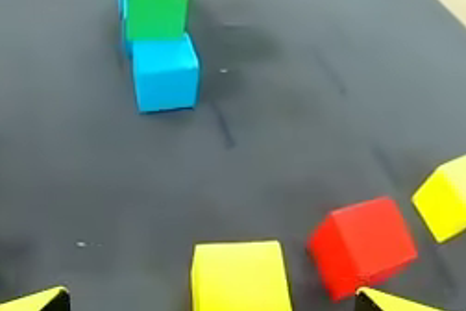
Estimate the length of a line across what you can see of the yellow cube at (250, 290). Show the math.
Actual size ≈ 3.2 cm
Edge pixels: (193, 294), (288, 288)
Size in the image = sqrt((288 - 193)^2 + (294 - 288)^2) = 95 px
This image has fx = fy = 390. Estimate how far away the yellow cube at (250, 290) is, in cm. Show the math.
Depth = focal length * actual size / size in the image = 390 * 3.2 / 95 = 13.1 cm
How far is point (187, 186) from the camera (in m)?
0.182
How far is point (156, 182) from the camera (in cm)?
18.1
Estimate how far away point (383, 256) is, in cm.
13.9
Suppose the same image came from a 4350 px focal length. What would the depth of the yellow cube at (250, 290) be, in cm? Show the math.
Depth = focal length * actual size / size in the image = 4350 * 3.2 / 95 = 146.5 cm
